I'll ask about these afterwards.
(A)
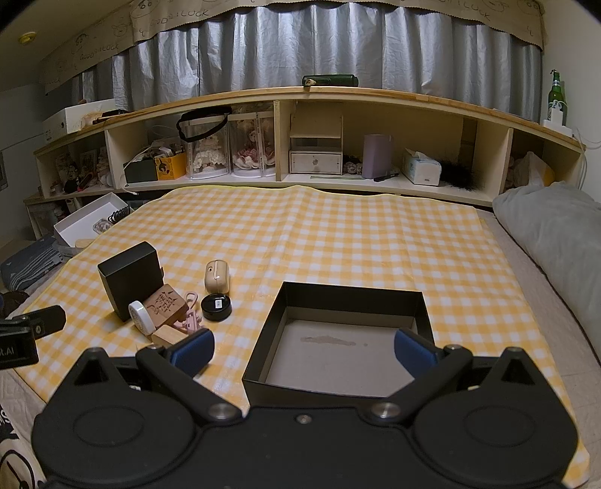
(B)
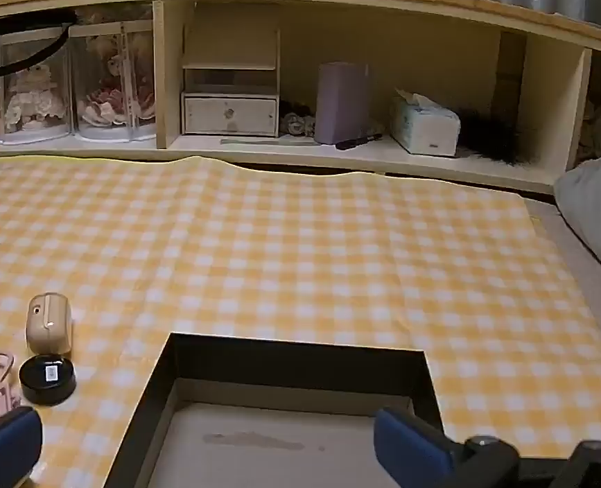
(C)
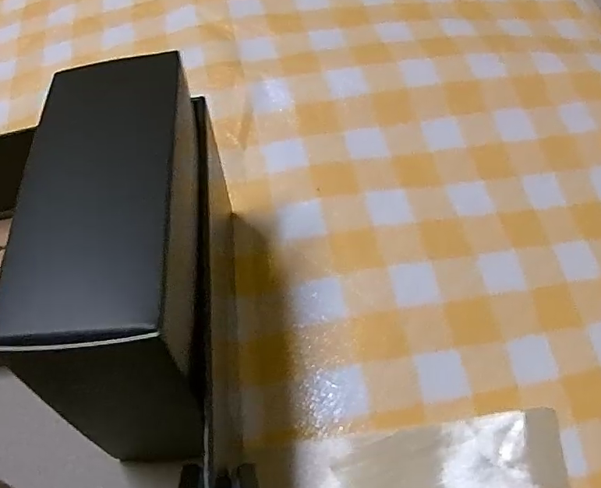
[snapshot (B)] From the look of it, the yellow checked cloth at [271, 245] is 0.630 m from the camera.
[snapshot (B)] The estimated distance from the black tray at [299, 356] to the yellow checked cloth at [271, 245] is 0.263 m.
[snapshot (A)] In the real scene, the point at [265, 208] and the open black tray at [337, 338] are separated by 0.437 m, point to point.
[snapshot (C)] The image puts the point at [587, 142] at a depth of 0.272 m.
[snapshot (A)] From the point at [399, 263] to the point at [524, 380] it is 0.475 m.
